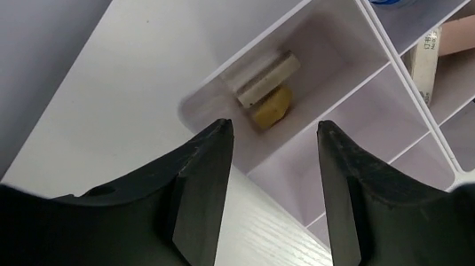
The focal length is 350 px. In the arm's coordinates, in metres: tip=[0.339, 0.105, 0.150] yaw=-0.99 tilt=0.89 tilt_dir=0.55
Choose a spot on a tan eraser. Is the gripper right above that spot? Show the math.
Tan eraser: pixel (471, 32)
Going straight down, the gripper lands at: (274, 112)
Error right in the image ≈ 0.133 m
Error up in the image ≈ 0.051 m
Image right, in the arm's axes = (cos(yaw), sin(yaw)) = (cos(-0.99), sin(-0.99)) = (0.549, -0.836)
Image up, in the arm's axes = (-sin(yaw), cos(yaw)) = (0.836, 0.549)
Move = error right · image right + error up · image up = 0.133 · (0.549, -0.836) + 0.051 · (0.836, 0.549) = (0.116, -0.083) m
Target = tip + move = (0.339, 0.105) + (0.116, -0.083) = (0.455, 0.022) m
Length of the move = √(0.116² + (-0.083)²) = 0.143 m
Lined up (within 0.02 m)? 0.143 ≥ 0.02, so no
